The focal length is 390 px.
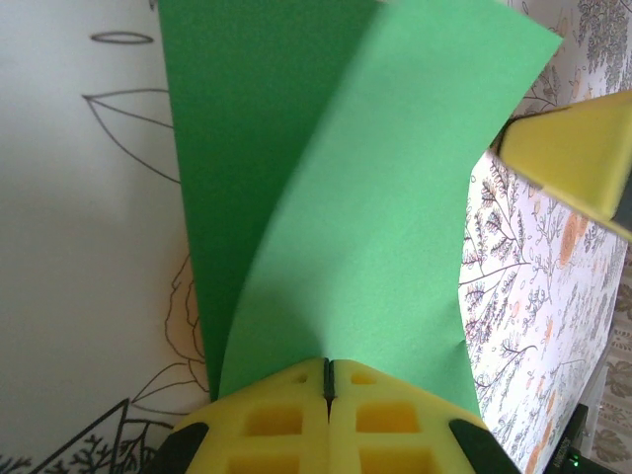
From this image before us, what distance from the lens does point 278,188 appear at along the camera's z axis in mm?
75

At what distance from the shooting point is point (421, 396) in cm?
7.1

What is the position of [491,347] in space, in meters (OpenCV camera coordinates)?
(0.084, 0.054, 0.187)

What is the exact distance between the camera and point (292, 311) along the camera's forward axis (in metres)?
0.084

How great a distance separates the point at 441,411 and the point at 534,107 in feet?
0.499

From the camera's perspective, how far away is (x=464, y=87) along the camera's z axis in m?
0.107

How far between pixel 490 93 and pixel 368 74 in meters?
0.057

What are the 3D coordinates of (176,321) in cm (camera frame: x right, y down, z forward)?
(-2.4, 1.4, 6.5)

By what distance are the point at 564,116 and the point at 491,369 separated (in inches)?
5.10

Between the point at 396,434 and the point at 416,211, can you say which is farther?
the point at 416,211

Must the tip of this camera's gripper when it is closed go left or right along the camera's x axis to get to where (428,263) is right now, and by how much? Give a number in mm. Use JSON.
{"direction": "right", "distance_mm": 33}

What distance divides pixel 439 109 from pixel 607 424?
2.539 ft

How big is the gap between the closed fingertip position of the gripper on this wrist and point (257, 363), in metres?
0.022

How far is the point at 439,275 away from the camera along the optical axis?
0.426ft

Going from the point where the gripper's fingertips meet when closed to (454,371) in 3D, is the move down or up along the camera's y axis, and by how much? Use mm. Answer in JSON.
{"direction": "down", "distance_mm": 19}

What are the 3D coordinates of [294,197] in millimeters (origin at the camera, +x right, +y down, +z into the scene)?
(-5, -8, 78)

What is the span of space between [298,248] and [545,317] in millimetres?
242

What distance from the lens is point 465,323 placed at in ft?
0.514

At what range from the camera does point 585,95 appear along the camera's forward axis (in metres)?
0.223

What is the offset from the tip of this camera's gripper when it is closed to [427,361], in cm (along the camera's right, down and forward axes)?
(3.6, 1.0, 4.2)

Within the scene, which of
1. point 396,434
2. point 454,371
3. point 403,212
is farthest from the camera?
point 454,371

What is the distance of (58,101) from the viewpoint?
0.048 metres

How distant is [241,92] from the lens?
6.5 centimetres

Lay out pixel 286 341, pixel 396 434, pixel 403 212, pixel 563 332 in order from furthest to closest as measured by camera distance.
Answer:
1. pixel 563 332
2. pixel 403 212
3. pixel 286 341
4. pixel 396 434

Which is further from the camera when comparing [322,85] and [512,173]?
[512,173]

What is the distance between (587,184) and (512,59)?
0.044 meters

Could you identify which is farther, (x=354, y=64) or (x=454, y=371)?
(x=454, y=371)
